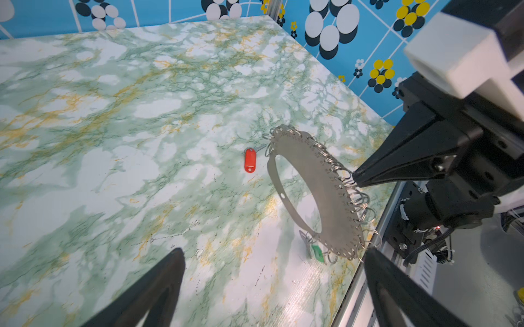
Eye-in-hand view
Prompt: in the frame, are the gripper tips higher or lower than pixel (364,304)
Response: In the frame, the gripper tips appear higher than pixel (364,304).

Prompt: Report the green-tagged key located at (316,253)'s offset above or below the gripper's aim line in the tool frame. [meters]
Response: Move the gripper 0.192 meters down.

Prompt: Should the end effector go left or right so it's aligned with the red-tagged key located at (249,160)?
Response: Should be left.

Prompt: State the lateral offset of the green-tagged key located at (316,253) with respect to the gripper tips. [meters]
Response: It's 0.076 meters to the right.

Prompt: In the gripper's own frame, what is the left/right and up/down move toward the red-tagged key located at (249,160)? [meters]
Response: It's 0.042 meters to the left and 0.086 meters down.

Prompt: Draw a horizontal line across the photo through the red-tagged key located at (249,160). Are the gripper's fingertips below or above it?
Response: In the photo, the gripper's fingertips are below the red-tagged key located at (249,160).

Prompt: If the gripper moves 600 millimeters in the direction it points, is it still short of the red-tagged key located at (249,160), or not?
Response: No.

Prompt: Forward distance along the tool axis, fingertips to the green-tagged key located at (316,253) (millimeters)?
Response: Roughly 141 millimeters ahead of the tips.

